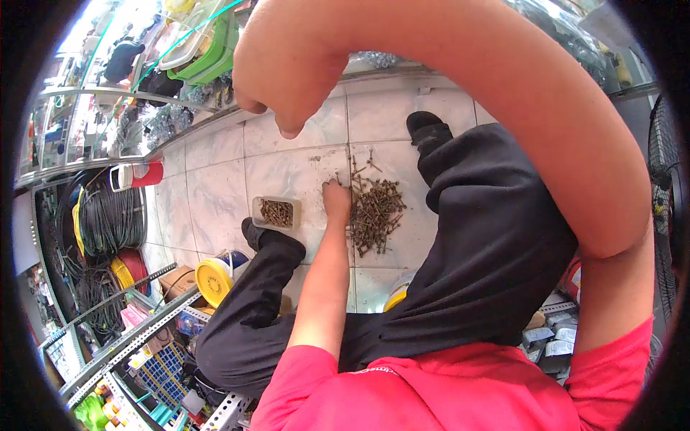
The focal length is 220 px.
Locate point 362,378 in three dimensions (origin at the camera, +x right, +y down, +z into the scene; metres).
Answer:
(0.014, 0.192, 0.214)

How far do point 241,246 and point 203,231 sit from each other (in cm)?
25.4

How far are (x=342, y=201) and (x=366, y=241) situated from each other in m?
0.18

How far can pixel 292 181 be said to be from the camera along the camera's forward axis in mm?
716

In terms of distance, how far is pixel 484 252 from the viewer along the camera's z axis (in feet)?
0.59

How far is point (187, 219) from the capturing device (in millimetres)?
881

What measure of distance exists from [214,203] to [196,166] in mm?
209

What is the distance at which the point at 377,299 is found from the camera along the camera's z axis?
735 mm

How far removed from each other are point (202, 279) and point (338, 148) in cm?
69.8

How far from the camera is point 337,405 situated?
0.562 ft

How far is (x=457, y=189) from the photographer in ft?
0.72

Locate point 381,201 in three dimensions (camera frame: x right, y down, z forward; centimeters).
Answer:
(8.8, -5.1, 64.7)

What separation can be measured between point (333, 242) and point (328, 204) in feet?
0.48

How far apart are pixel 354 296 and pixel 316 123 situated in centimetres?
60.1

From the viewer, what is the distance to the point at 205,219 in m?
0.84

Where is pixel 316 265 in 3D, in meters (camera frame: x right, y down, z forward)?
(-0.069, 0.091, 0.424)

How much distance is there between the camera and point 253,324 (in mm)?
385

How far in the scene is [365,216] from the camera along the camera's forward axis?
67.4cm
